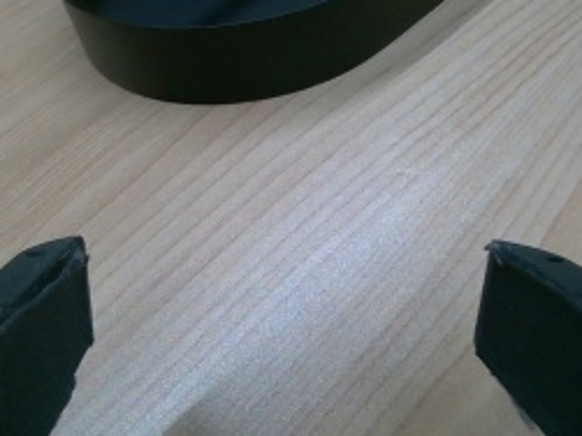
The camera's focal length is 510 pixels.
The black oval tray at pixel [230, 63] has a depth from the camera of 0.17 meters.
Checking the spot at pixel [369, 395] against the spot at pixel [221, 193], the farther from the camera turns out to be the spot at pixel [221, 193].
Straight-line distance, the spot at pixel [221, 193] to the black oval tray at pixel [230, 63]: 0.05 meters.
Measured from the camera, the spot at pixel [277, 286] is 0.14 meters away.
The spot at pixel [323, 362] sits 0.12 meters from the camera.
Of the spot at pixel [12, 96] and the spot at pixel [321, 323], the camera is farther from the spot at pixel [12, 96].
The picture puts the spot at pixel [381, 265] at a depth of 0.14 meters.
